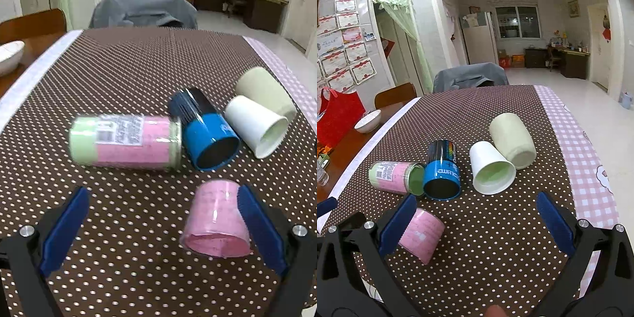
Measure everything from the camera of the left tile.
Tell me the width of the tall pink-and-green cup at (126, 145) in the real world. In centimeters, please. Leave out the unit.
6.3

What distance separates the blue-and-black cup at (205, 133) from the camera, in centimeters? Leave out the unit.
24.9

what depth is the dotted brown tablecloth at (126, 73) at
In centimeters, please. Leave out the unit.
45.9

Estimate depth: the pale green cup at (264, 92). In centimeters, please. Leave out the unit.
32.0

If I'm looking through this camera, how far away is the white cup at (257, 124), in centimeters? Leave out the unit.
26.9

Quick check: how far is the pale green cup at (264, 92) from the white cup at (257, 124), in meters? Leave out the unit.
0.086

